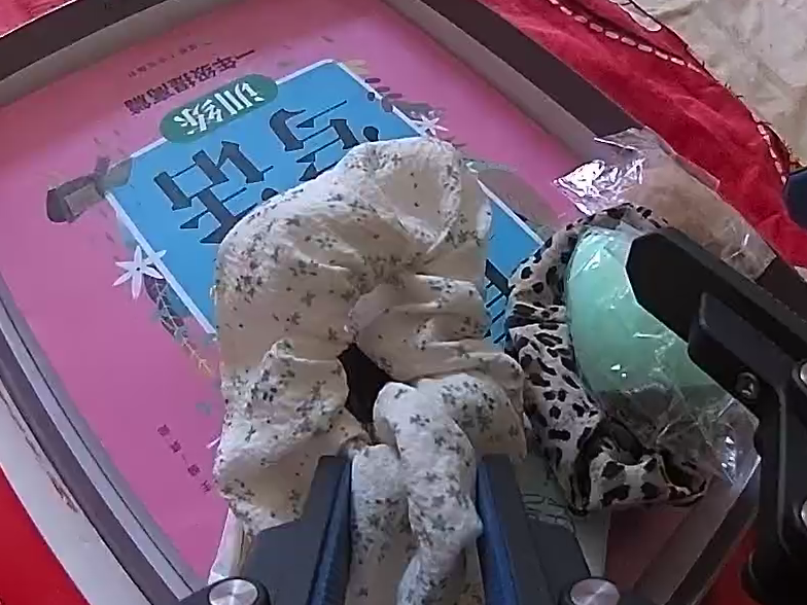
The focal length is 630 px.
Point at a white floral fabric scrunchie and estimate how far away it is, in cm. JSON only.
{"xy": [345, 304], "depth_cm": 12.7}
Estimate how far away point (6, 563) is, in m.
0.08
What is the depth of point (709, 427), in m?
0.14
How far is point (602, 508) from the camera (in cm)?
14.6
